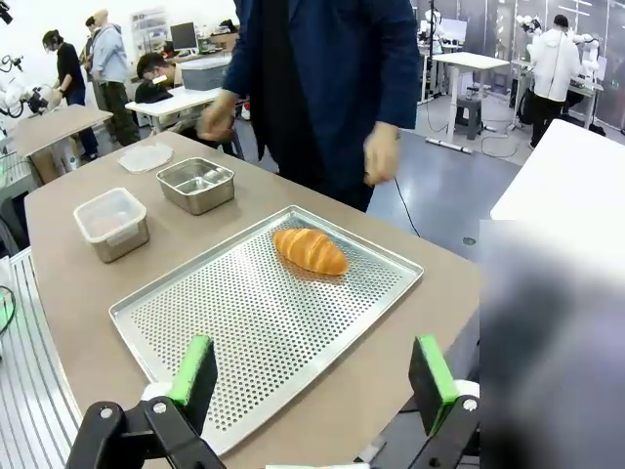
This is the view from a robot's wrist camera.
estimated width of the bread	6.6 centimetres.
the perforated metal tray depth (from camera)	47.9 centimetres.
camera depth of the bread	54.3 centimetres.
